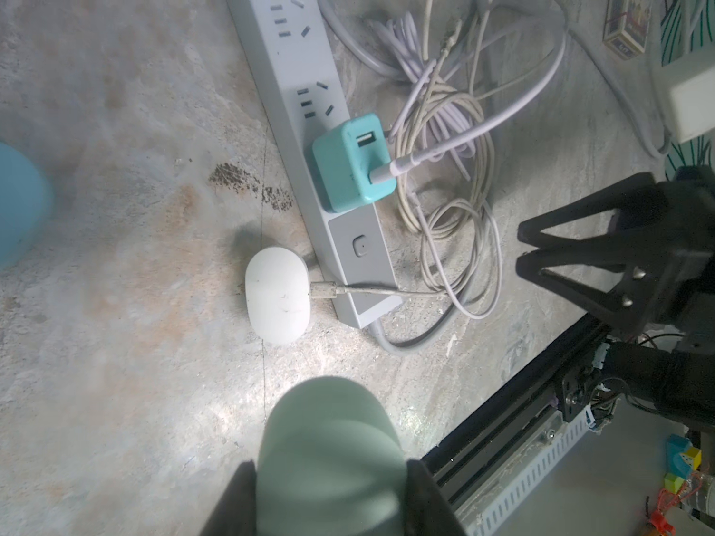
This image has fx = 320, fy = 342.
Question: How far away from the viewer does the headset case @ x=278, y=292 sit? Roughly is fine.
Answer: approximately 8in

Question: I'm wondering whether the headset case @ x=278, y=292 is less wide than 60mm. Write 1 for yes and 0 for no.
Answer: 1

